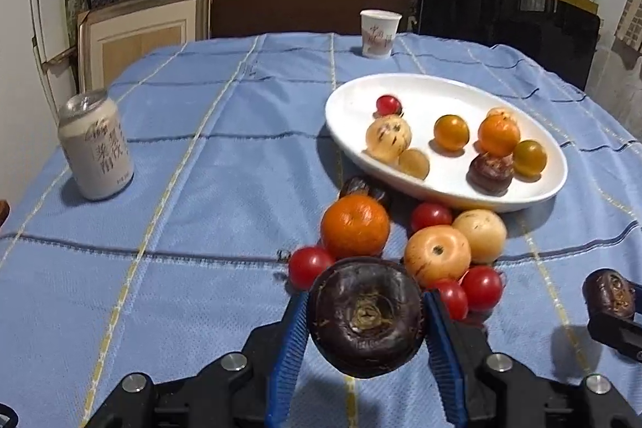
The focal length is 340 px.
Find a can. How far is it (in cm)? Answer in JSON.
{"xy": [92, 138], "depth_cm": 21.1}
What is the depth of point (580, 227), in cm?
28.4
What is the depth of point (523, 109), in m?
0.481
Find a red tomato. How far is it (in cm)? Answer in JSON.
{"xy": [307, 263], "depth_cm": 20.0}
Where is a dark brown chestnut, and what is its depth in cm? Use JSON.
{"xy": [365, 303], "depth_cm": 10.8}
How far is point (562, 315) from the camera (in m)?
0.211
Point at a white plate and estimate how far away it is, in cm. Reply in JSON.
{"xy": [426, 98], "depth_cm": 41.5}
